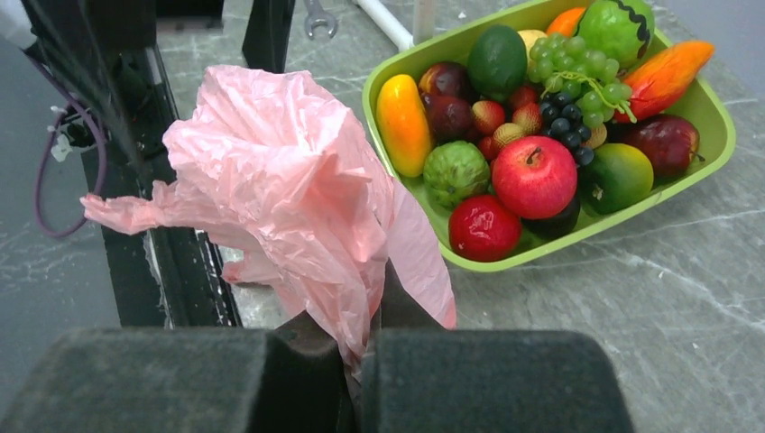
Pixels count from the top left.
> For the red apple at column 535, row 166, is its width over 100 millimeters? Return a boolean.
False
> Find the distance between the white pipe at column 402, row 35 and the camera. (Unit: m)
0.534 meters
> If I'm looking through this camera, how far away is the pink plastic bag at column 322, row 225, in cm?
9.2 centimeters
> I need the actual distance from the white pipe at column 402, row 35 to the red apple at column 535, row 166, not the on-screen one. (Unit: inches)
11.4 inches
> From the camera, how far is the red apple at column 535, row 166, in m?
0.359 meters
